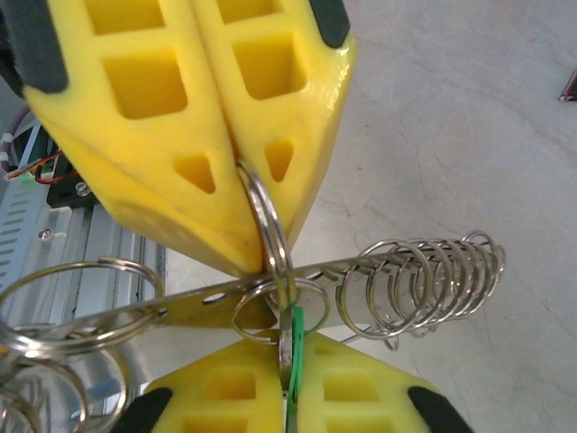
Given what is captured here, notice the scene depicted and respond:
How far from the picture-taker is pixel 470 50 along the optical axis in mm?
425

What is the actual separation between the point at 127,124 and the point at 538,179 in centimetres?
34.4

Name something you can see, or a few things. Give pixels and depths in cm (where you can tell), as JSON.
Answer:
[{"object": "mint-green key", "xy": [295, 361], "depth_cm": 6.8}, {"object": "flat holed metal band", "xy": [194, 309]}]

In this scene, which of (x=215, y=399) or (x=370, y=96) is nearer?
(x=215, y=399)

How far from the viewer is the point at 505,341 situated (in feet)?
0.725

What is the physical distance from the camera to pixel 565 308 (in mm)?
231

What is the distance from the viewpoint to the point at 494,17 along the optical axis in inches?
18.39

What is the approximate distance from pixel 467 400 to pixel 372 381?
17.8 centimetres

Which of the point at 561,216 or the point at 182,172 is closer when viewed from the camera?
the point at 182,172

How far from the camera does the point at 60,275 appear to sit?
276 millimetres

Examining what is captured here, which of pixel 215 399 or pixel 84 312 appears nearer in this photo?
pixel 215 399

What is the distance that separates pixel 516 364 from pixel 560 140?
225 millimetres

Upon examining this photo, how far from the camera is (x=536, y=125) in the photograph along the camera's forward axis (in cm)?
33.7

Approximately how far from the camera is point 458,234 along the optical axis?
27.1cm

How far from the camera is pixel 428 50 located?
43.2cm

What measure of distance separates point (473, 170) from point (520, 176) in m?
0.038

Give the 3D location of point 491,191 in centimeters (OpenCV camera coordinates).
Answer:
(17.3, -2.2, 29.3)

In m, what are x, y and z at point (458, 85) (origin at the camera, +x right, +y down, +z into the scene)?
(0.190, -0.145, 0.384)
